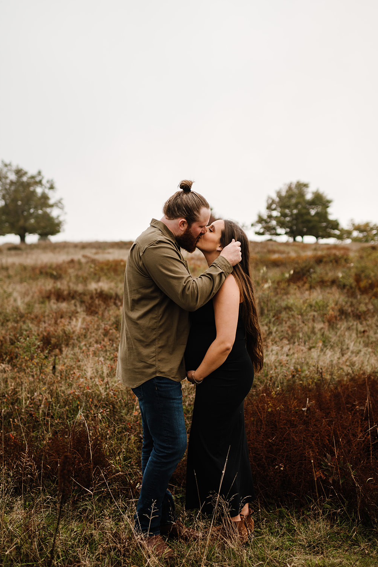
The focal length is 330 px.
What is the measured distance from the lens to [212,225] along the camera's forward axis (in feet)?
8.17

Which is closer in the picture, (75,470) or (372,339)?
(75,470)

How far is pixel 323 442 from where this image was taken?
2.98m

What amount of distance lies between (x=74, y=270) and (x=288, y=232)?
35.2 metres

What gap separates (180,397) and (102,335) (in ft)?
12.2

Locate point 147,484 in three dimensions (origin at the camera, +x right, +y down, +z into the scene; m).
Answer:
(-0.29, 1.37, 2.24)

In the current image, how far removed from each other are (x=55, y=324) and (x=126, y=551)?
15.2 ft

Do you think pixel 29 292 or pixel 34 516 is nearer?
pixel 34 516

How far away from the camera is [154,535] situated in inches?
90.3

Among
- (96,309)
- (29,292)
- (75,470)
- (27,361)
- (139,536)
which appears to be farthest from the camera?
(29,292)

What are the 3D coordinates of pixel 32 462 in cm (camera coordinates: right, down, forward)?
(-134, 154, 282)

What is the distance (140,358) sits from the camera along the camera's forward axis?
2181 mm

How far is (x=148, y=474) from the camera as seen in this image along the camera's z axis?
224 centimetres

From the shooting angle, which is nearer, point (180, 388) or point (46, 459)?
point (180, 388)

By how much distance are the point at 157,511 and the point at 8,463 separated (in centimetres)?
152

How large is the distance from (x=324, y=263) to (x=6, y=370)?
35.8 ft

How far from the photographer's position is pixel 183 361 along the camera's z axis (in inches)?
93.3

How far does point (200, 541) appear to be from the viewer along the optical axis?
2229 mm

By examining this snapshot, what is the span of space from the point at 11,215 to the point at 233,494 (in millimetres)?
40328

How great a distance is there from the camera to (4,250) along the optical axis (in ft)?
76.4

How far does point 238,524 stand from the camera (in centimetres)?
244

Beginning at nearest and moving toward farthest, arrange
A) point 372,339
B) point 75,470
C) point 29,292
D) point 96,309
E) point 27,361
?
1. point 75,470
2. point 27,361
3. point 372,339
4. point 96,309
5. point 29,292

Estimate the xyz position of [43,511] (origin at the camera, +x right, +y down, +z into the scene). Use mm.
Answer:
(-1118, 1755, 2524)
